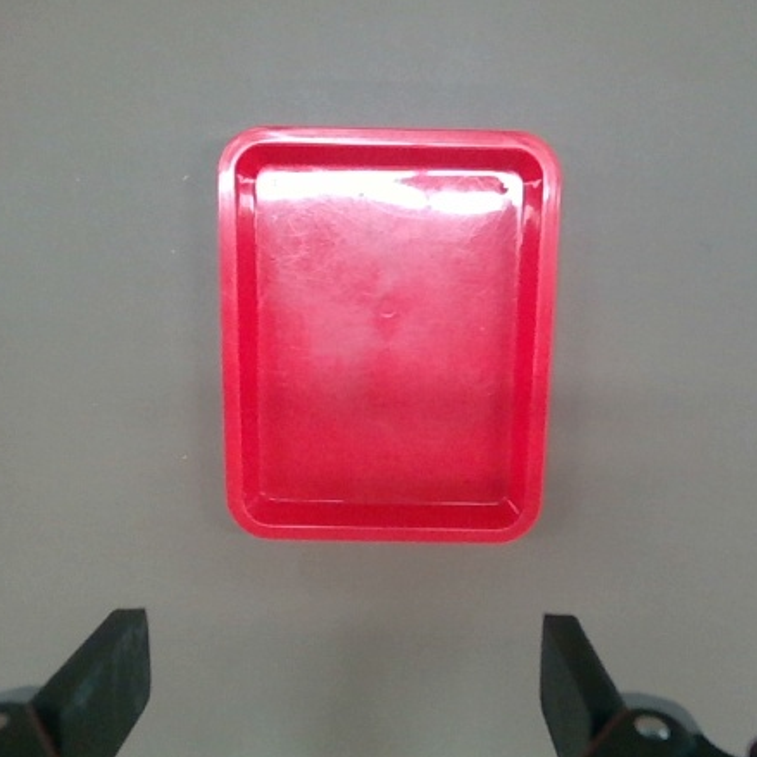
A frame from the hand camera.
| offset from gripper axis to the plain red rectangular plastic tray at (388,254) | right by 0.3in, up by 4.8in |
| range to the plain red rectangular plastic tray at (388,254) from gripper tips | 16.6in |
